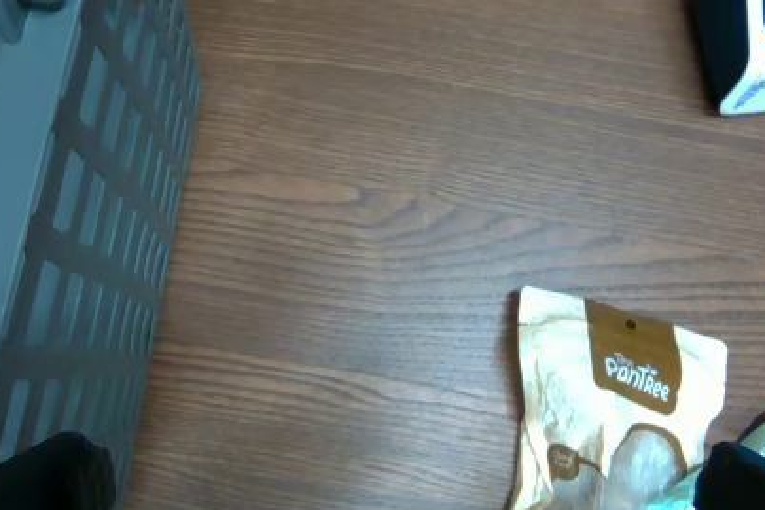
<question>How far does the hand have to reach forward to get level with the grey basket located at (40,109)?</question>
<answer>roughly 76 mm</answer>
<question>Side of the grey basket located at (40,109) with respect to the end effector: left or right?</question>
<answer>left</answer>
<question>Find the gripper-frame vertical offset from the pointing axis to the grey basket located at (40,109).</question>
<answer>39 mm up</answer>
